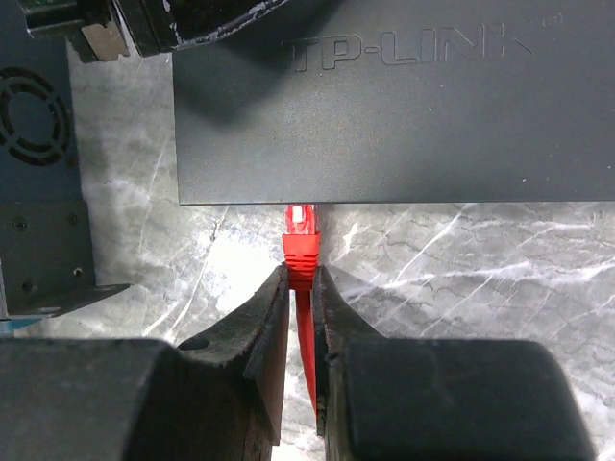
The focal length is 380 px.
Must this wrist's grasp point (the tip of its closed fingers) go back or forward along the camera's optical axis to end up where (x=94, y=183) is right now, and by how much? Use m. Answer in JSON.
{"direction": "forward", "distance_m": 0.021}

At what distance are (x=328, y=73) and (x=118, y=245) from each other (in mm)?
122

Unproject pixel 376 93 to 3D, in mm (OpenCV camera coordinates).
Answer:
(19, -42, 117)

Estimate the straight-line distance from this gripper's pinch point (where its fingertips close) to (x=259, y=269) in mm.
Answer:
22

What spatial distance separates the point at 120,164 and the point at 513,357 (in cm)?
17.5

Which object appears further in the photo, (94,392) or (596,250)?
(596,250)

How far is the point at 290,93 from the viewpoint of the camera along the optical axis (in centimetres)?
12.1

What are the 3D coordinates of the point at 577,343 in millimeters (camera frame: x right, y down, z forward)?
(100, 44, 142)

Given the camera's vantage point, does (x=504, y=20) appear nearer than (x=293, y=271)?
Yes

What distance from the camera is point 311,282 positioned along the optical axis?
0.139 metres

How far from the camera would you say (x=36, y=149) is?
5.83 inches

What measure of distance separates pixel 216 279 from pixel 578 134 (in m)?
0.142

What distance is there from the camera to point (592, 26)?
109 millimetres

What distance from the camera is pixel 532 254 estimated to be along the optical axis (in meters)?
0.142

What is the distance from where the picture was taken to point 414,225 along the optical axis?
148 mm

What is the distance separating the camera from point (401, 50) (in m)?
0.115

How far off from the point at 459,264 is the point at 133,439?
0.450 feet

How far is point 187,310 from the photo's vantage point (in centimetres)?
16.9

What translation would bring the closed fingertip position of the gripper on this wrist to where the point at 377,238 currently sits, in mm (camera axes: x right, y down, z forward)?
(30, -14, 2)

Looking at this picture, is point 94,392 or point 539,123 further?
point 539,123

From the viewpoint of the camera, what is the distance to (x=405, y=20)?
11.5 cm

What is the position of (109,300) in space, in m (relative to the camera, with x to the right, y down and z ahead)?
(-0.096, 0.034, 0.176)

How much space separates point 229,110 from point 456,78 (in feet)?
0.239

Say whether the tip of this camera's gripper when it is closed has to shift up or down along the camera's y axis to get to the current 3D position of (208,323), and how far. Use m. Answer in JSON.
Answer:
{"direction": "down", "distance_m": 0.024}

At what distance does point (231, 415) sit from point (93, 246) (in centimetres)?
15.0

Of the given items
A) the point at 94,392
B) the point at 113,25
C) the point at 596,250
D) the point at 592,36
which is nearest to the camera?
the point at 94,392

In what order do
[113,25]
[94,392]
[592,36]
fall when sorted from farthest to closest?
1. [592,36]
2. [113,25]
3. [94,392]
